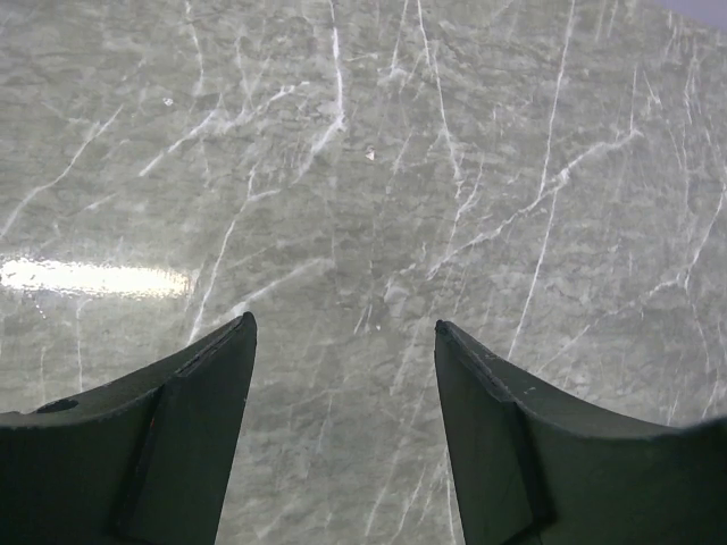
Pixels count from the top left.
The surface at <175, 492> lies at roughly 8.9 centimeters from the camera.
The surface at <136, 379> is at a depth of 9.2 centimeters.
Depth-wise, the surface at <131, 227> exceeds the surface at <82, 496> by 27.3 centimeters.
